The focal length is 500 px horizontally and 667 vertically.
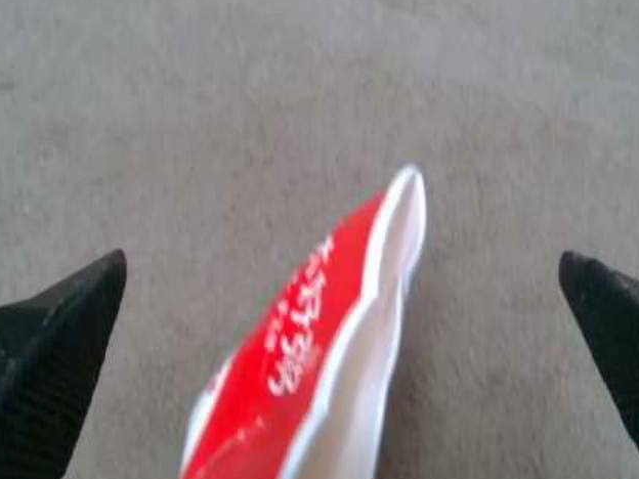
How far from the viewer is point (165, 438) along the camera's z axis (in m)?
0.216

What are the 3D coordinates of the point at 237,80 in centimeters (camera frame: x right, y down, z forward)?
(-5.5, -7.8, 32.9)

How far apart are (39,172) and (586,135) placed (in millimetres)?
325

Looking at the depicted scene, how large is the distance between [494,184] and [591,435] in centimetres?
11.0

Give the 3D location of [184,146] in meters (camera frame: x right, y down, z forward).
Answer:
(-0.081, -0.042, 0.300)

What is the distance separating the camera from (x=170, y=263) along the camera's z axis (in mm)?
259

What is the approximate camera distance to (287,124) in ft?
1.017

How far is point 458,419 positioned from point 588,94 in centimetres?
19.5

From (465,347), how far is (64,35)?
316 mm

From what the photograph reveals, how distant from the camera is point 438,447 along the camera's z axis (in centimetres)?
21.7

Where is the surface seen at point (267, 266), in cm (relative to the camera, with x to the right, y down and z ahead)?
(-2.7, 1.1, 25.9)

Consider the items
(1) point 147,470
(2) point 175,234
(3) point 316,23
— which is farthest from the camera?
(3) point 316,23

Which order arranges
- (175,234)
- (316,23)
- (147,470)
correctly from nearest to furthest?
(147,470) → (175,234) → (316,23)

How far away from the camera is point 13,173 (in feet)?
0.947

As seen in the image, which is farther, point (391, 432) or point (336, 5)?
point (336, 5)

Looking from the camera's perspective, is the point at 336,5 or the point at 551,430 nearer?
the point at 551,430

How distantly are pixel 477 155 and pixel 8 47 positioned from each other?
0.324 meters

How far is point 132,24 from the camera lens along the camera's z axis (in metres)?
0.360

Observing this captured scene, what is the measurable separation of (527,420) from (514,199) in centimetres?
9.7

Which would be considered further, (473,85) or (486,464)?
(473,85)

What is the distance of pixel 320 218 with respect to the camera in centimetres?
27.4

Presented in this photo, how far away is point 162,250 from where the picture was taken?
263 millimetres

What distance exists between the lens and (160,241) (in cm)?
26.6
